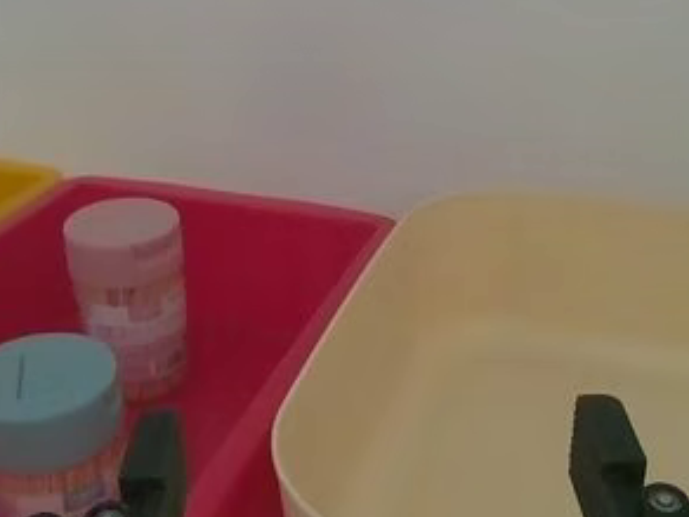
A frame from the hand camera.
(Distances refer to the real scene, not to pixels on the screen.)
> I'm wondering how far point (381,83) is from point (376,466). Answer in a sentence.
The direct distance between point (376,466) and point (381,83) works out to 21.3 centimeters.
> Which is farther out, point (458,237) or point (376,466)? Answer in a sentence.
Checking point (458,237) against point (376,466), the farther from the camera turns out to be point (458,237).
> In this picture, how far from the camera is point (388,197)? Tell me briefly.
Point (388,197) is at a depth of 52.4 centimeters.
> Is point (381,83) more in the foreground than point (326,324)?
no
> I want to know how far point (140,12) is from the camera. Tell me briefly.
Judging by eye, point (140,12) is 52.2 centimeters from the camera.
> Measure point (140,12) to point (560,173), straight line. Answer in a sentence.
Point (560,173) lies at a distance from point (140,12) of about 25.0 centimeters.
